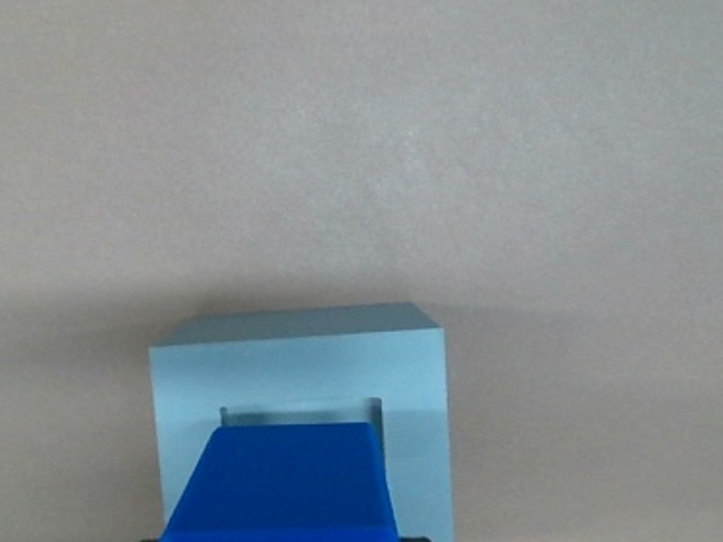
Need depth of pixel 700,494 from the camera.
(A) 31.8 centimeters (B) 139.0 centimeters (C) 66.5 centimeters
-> (A) 31.8 centimeters
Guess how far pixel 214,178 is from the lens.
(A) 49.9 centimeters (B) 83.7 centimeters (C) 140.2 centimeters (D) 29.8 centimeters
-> (D) 29.8 centimeters
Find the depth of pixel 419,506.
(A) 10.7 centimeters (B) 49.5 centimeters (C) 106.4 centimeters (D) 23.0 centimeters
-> (D) 23.0 centimeters
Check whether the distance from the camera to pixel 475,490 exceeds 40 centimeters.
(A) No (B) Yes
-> (A) No
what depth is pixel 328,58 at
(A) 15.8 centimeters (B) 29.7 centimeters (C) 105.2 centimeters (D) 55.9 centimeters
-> (B) 29.7 centimeters
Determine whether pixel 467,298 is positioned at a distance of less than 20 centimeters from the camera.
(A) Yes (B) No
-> (B) No
